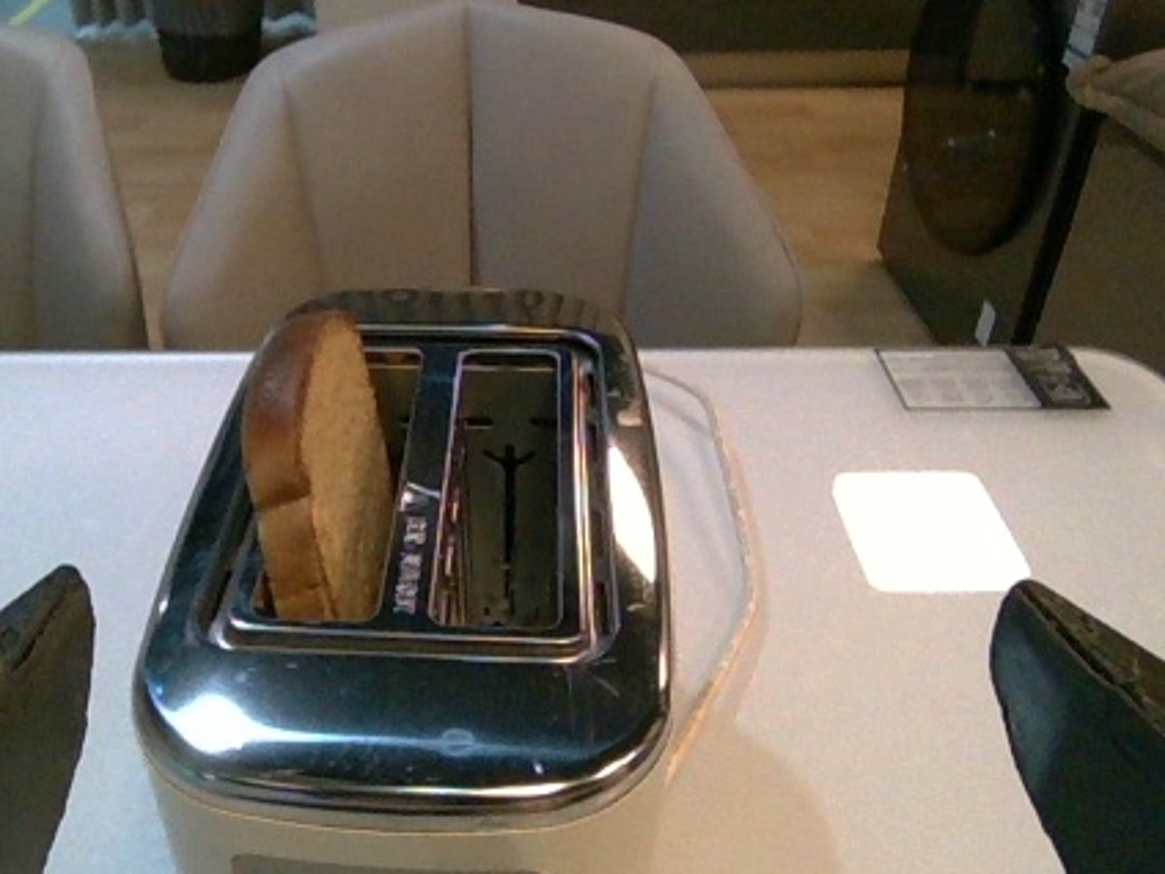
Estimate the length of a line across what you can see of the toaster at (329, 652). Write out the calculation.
Physical size ~ 14.6 cm
Opposite edges: (144, 652), (671, 652)
Apparent size = 671 - 144 = 527 px
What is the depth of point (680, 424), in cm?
70.0
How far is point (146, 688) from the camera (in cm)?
29.4
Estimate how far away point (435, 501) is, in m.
0.35
